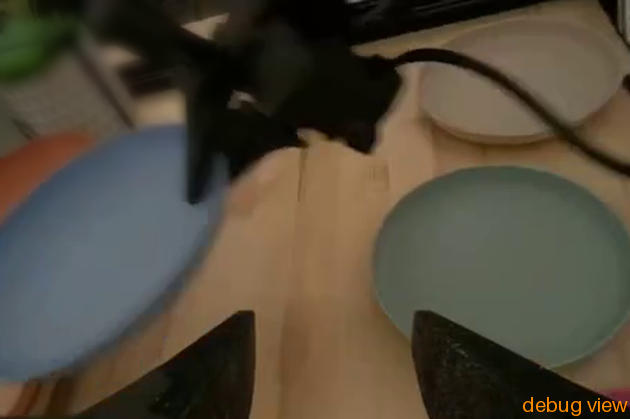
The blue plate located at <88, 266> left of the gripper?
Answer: yep
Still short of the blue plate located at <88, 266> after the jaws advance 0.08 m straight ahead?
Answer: yep
